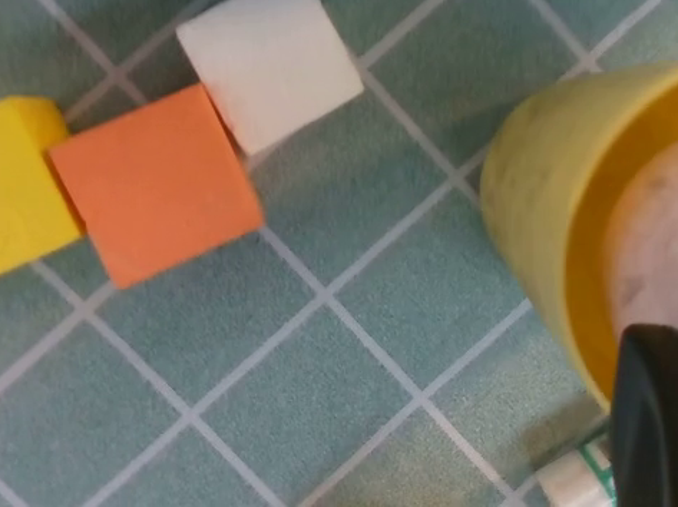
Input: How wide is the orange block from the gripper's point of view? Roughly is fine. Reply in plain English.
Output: I'd say 3 cm.
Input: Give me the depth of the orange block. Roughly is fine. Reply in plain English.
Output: 19 cm from the camera.
